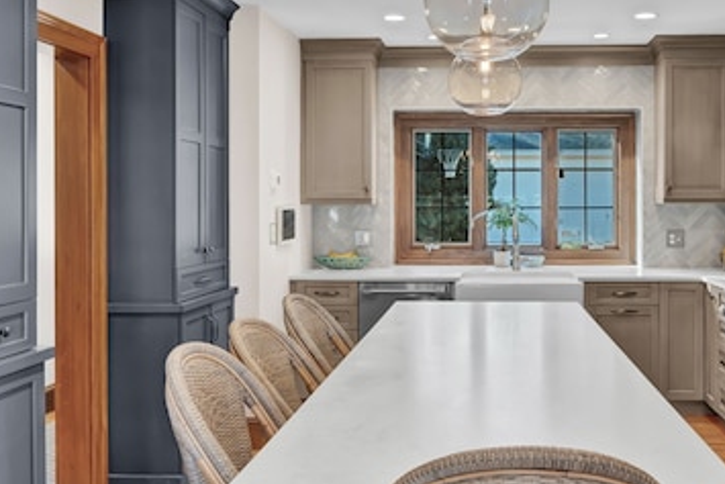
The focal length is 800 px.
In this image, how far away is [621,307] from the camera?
5.03 m

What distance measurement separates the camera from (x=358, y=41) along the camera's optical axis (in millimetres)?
5405

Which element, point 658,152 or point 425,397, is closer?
point 425,397

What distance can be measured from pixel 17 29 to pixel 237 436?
144cm

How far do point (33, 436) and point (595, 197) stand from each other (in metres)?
4.30

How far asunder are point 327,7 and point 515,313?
216cm

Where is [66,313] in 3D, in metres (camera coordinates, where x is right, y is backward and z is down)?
(-1.34, -3.88, 0.32)

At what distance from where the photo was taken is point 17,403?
2559mm

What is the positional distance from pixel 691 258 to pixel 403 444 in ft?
14.5

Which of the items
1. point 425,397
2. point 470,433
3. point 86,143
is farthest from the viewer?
point 86,143

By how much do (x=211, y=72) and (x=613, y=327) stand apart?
2906 mm

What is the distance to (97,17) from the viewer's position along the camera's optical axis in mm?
3803

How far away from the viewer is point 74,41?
3597 mm

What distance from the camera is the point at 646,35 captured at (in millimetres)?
5050

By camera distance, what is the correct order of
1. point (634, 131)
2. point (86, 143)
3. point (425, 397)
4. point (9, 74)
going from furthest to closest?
point (634, 131), point (86, 143), point (9, 74), point (425, 397)

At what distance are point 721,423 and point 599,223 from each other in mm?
1699

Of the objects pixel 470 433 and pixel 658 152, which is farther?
pixel 658 152

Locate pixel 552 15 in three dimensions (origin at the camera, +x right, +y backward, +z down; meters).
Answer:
(1.11, -4.53, -1.33)

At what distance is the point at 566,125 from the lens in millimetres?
5779

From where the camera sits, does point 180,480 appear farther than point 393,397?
Yes

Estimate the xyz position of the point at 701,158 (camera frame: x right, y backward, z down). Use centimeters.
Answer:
(227, -510, -56)

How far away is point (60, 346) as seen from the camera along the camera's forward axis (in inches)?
154

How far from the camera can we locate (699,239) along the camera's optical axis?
5.42 metres
